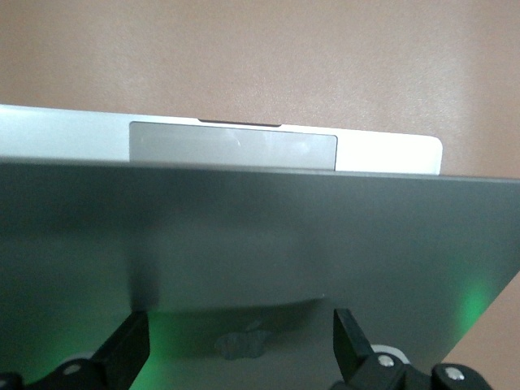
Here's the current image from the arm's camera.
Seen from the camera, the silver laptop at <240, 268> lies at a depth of 13.5 centimeters.
